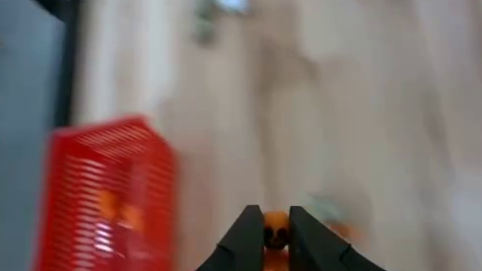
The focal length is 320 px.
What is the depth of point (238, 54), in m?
0.297
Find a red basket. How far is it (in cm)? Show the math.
Position in the image: (106, 235)
Edge pixels: (45, 204), (172, 206)
Size in the image = sqrt((172 - 45)^2 + (206 - 204)^2) = 127 px
Physical size ≈ 11.4 cm
Depth = focal length * physical size / size in the image = 320 * 11.4 / 127 = 28.7 cm
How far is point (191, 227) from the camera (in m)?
0.278
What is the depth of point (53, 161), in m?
0.288
